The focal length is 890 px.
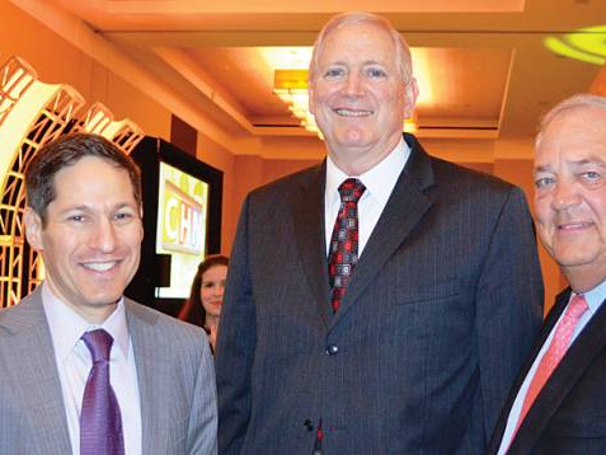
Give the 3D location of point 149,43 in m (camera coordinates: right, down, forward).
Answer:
(-1.45, -1.73, 8.38)

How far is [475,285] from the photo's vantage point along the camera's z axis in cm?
201

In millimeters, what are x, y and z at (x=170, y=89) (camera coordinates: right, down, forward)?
(-1556, -1624, 10472)

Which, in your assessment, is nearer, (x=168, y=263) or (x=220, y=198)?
(x=168, y=263)

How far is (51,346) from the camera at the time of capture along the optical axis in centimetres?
177

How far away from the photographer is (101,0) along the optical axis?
7474 millimetres

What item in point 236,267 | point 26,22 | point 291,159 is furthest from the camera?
point 291,159

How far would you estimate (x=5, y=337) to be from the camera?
1732 millimetres

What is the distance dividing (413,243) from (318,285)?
243 millimetres

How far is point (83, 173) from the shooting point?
5.77 feet

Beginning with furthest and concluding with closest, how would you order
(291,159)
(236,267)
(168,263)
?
(291,159) > (168,263) > (236,267)

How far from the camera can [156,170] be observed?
8.66 metres

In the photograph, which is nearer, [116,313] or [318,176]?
[116,313]

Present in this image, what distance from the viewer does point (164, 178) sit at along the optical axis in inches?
356

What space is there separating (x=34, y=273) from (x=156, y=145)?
3266 mm

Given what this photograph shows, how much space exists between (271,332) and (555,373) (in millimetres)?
693

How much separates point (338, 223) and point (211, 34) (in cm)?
612

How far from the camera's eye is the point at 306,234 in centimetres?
217

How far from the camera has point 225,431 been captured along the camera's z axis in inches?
87.8

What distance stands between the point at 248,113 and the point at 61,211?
11.2 metres

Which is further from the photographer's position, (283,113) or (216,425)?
(283,113)

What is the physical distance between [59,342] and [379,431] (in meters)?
0.71

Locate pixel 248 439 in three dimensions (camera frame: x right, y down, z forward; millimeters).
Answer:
(-133, 514, 2157)
